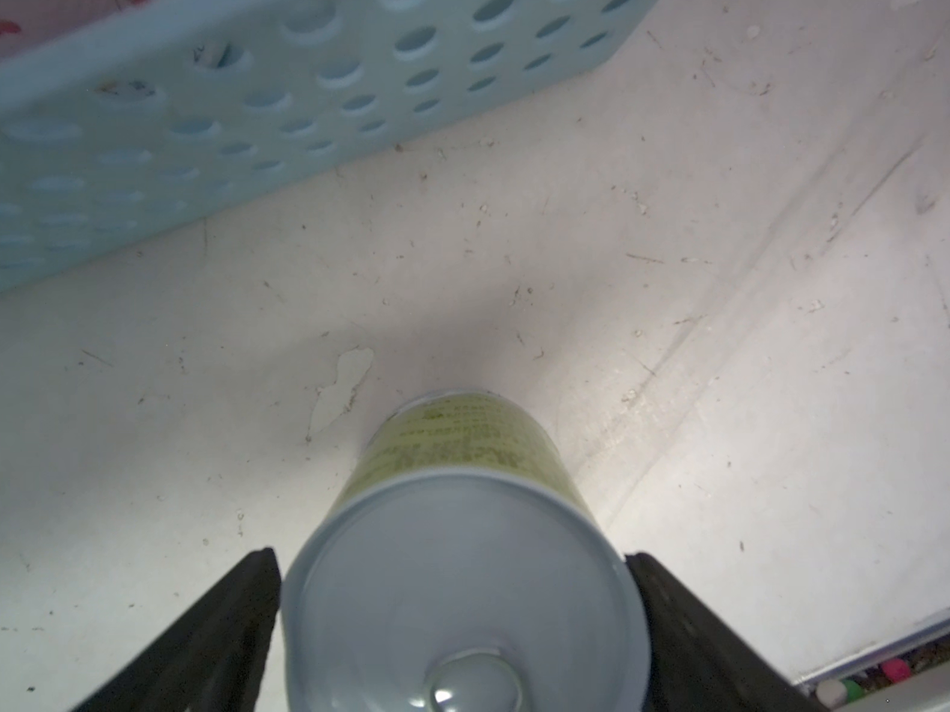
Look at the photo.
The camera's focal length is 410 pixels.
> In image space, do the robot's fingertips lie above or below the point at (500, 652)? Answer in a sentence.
In the picture, the robot's fingertips are above the point at (500, 652).
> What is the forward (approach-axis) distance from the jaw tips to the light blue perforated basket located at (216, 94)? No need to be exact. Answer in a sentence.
Moving straight along its axis, the tool tip reaches the level of the light blue perforated basket after 1 centimetre.
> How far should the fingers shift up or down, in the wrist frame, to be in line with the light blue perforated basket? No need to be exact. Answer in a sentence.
In the wrist camera image, the vertical offset of the light blue perforated basket from the gripper's pointing line is 9 centimetres up.
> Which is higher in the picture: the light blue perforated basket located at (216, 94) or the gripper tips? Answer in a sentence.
In the picture, the light blue perforated basket located at (216, 94) appears higher than the gripper tips.
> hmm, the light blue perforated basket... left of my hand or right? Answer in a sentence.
To center on the light blue perforated basket, the arm must translate left.
